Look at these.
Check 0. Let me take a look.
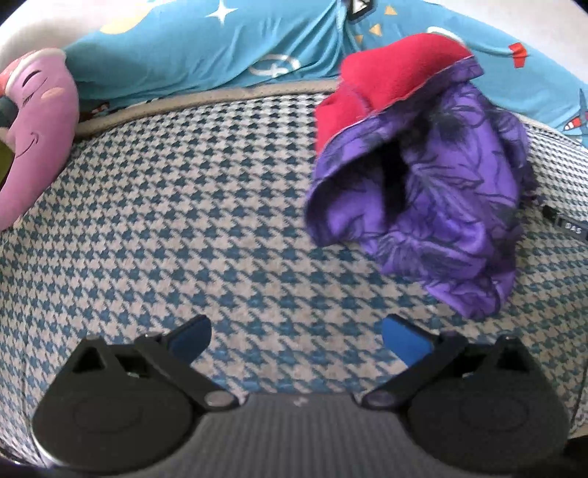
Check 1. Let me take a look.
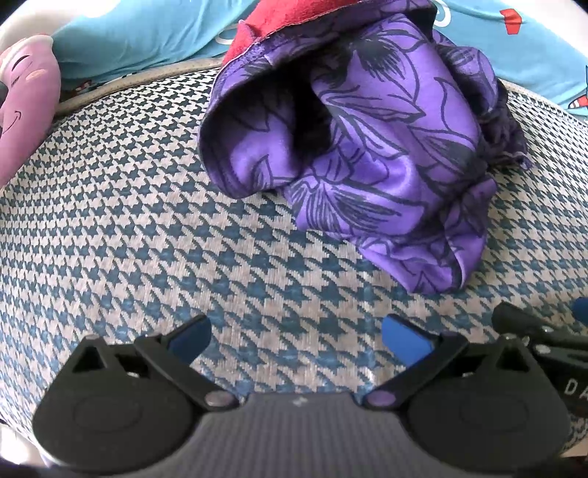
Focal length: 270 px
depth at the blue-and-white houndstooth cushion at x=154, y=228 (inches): 8
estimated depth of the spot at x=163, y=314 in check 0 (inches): 8
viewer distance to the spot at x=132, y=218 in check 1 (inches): 8
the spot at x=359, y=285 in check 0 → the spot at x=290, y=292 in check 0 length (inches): 2
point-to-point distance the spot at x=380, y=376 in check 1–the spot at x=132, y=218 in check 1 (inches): 9
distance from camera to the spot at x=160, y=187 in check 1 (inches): 9
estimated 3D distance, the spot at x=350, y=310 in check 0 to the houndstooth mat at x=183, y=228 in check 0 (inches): 7
